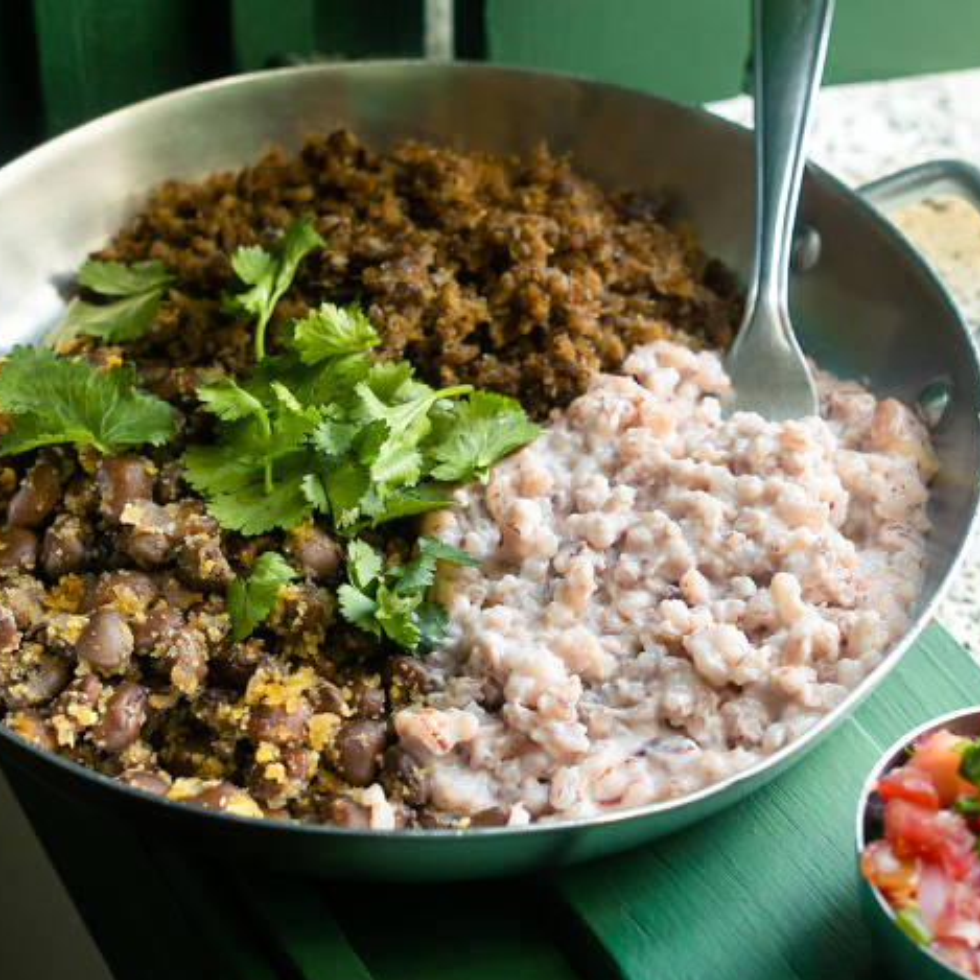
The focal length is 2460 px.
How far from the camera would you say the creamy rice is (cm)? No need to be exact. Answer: That's 50 cm.
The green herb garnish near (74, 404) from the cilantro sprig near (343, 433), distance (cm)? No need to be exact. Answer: Just about 6 cm.
